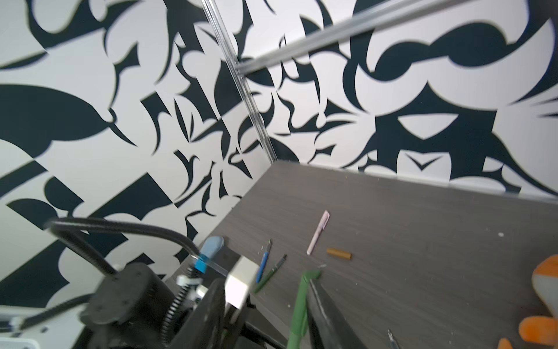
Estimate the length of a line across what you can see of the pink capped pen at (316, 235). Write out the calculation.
Real size ≈ 13.5 cm
Edge pixels: (308, 255), (328, 211)
Size in the image = √((328 − 308)² + (255 − 211)²) = 48 px
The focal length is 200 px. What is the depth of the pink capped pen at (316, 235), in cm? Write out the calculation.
Depth = focal length × real size ÷ size in the image = 200 × 13.5 ÷ 48 = 56.2 cm
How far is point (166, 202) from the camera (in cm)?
68.7
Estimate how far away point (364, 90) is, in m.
0.538
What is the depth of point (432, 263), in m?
0.398
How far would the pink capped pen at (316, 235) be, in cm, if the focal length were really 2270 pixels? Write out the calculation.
Depth = focal length × real size ÷ size in the image = 2270 × 13.5 ÷ 48 = 638.4 cm
